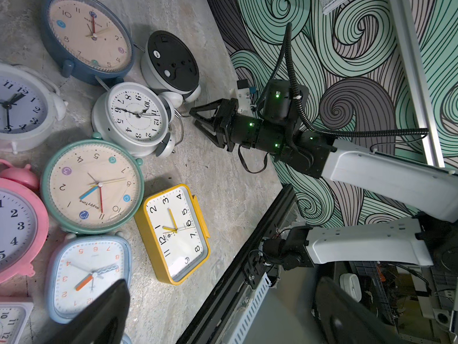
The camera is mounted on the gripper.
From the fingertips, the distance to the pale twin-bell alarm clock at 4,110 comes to 311 mm.
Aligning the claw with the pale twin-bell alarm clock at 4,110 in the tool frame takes 255 mm left and 47 mm up.
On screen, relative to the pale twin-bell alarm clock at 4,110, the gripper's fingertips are lower.
